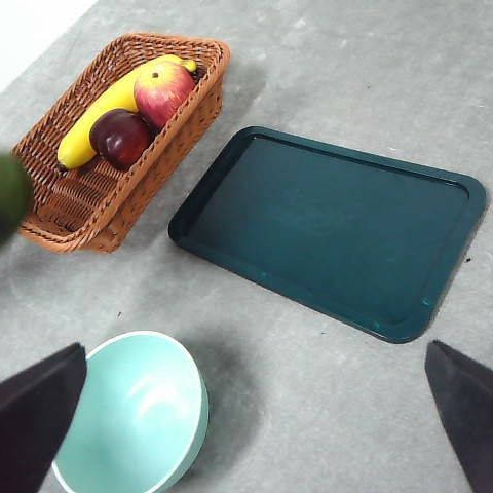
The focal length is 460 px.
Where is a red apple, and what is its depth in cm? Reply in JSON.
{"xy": [163, 86], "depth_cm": 49.0}
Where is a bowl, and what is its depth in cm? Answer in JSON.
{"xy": [135, 439], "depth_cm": 36.5}
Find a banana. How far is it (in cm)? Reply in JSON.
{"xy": [75, 149], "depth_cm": 51.8}
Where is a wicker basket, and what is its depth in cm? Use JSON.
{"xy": [98, 218], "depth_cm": 43.2}
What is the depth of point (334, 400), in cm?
34.2
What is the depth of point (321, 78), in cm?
52.8
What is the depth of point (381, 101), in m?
0.48
